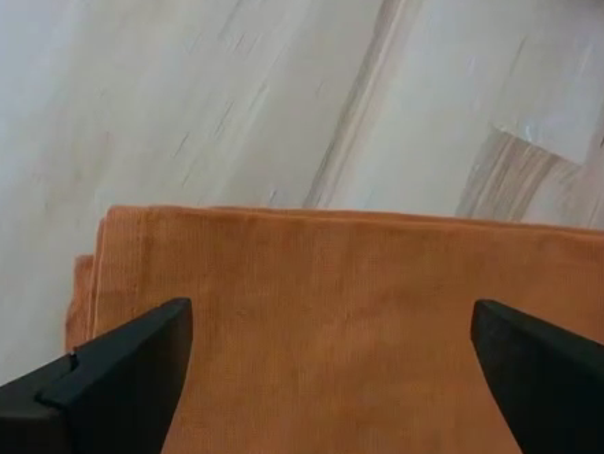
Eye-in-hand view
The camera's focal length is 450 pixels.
Input: how far forward must the claw go to be level with the brown-orange cloth seen at (337,391)
[cm] Round it.
Output: ~3 centimeters
Input: Which way should you move, and how far in each direction, so you point directly at the brown-orange cloth seen at (337,391)? [cm] Round it.
Output: right 1 centimeter / down 5 centimeters
